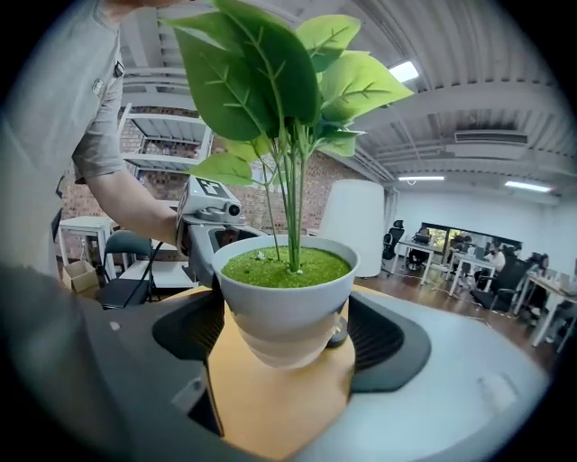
**Is the camera closer to point (374, 234) than to point (410, 200)?**
Yes.

**Work out how far point (371, 129) is from the camera's viewpoint. No need to be exact. Answer in a sentence.**
I'd estimate 7 ft.

**Point (386, 195) — depth? No need to be exact. Tell me briefly.**
Approximately 14 ft.

